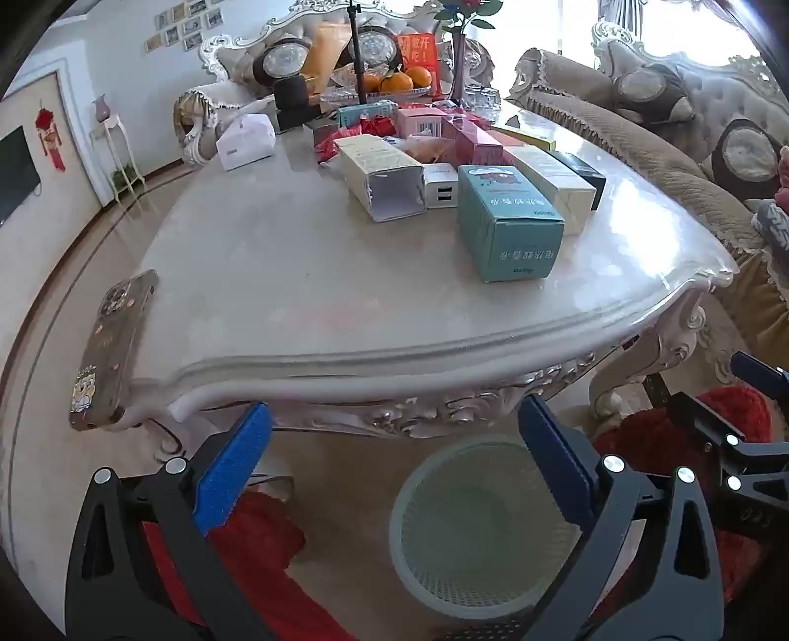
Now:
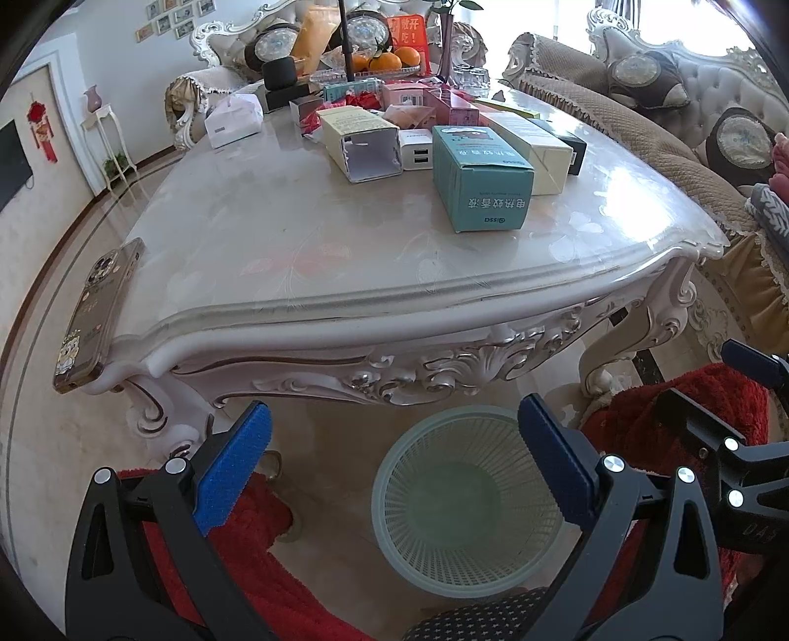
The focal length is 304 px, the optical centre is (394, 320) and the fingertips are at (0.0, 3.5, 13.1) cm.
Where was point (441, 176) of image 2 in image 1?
[469, 221]
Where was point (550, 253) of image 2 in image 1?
[574, 303]
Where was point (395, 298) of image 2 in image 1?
[425, 354]
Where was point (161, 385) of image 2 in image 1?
[183, 425]
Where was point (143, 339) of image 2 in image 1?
[166, 385]
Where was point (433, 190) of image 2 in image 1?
[457, 231]
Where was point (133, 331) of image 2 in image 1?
[155, 375]
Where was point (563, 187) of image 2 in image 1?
[584, 226]
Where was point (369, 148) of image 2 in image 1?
[392, 186]
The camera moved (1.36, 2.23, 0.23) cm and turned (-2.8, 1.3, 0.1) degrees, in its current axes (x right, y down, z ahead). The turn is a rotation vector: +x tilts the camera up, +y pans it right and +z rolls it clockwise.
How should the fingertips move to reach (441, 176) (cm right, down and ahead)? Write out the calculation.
Same point in image 1: (469, 221)
Lens distortion: too large to triangulate
Depth ≈ 19.5 cm
Right of the camera ≈ 3.3 cm
Down from the camera ≈ -10.2 cm
From the fingertips = (right, down, depth) − fingertips = (3.3, -10.2, 19.5) − (0.0, 3.5, 13.1) = (3.3, -13.7, 6.4) cm
If I closed now, would that point be between the fingertips? no
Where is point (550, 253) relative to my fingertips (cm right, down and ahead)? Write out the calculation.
Same point in image 1: (574, 303)
Lens distortion: too large to triangulate
Depth ≈ 17.3 cm
Right of the camera ≈ 10.0 cm
Down from the camera ≈ -4.3 cm
From the fingertips = (right, down, depth) − fingertips = (10.0, -4.3, 17.3) − (0.0, 3.5, 13.1) = (10.0, -7.8, 4.2) cm
If I closed now, would that point be between the fingertips? no
